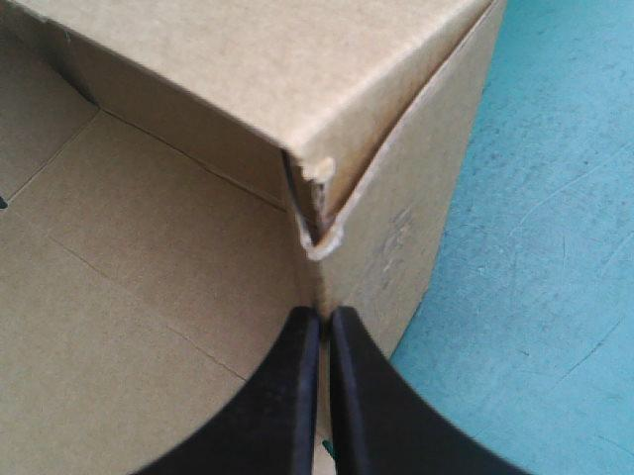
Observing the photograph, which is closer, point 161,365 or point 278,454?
point 278,454

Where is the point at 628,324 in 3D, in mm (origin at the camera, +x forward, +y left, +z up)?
(254, -161, -56)

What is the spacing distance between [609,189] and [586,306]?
0.236ft

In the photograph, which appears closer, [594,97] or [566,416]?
[566,416]

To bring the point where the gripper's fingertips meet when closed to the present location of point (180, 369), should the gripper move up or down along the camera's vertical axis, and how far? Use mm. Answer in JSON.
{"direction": "down", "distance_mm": 55}

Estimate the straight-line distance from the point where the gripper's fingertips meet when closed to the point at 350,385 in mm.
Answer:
39

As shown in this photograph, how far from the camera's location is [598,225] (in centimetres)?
27.7

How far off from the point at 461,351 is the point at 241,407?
0.687 feet

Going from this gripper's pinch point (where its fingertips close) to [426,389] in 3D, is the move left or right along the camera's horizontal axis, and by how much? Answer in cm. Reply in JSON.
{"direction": "right", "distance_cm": 5.6}

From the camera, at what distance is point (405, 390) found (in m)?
0.083

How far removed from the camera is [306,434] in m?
0.070

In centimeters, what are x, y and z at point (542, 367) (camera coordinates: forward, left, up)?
(25.2, -11.6, -7.8)

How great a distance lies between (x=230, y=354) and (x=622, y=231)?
229mm

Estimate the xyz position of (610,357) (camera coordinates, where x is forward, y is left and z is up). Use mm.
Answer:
(249, -148, -72)

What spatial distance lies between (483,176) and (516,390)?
12.3 cm

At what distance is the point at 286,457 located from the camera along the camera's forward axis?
62mm

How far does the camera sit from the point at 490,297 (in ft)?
0.889

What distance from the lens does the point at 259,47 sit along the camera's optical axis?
0.086m

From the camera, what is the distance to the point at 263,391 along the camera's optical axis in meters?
0.082

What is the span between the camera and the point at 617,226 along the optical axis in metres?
0.275

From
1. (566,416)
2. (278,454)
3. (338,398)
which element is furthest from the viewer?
(566,416)

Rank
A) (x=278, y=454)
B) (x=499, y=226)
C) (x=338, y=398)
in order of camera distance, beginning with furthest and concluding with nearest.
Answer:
(x=499, y=226), (x=338, y=398), (x=278, y=454)

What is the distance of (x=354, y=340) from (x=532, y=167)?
24.0 centimetres

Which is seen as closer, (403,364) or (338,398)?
(338,398)

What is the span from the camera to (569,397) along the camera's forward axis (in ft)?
0.803

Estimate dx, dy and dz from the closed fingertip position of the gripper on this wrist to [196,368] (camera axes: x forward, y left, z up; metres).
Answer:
(0.154, 0.068, -0.055)

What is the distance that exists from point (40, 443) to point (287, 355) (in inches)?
9.98
